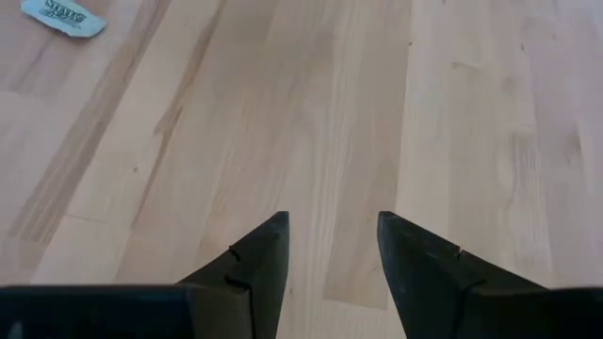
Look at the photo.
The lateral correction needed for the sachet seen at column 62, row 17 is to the left.
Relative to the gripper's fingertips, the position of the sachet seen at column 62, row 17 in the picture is higher.
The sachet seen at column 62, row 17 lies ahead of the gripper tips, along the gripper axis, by 0.184 meters.
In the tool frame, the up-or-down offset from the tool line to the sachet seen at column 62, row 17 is 0.087 meters up.
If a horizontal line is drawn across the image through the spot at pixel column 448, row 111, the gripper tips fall below it.
